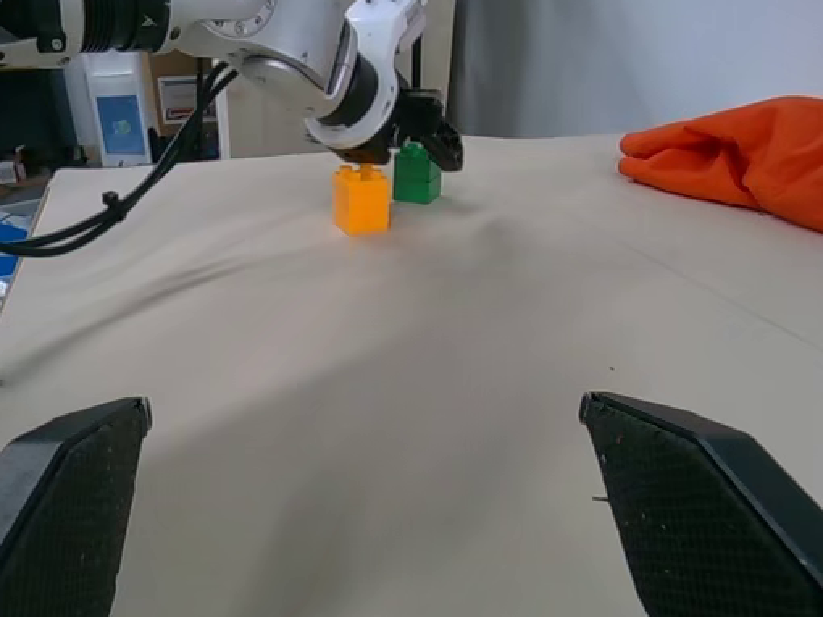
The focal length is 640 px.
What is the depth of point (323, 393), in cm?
27.9
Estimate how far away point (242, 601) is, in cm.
18.5
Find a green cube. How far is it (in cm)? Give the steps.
Pixel: (418, 176)
Endpoints: (394, 172), (441, 172)
Size in the image = 441 − 394 = 47 px
Real size ≈ 3.8 cm
Depth = focal length × real size / size in the image = 640 × 3.8 / 47 = 51.7 cm
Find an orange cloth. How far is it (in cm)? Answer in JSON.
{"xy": [785, 157], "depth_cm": 48.8}
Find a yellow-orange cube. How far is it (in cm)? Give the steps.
Pixel: (360, 189)
Endpoints: (362, 165), (362, 233)
Size in the image = 233 − 165 = 68 px
Real size ≈ 4.6 cm
Depth = focal length × real size / size in the image = 640 × 4.6 / 68 = 43.3 cm
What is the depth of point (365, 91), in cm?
39.3
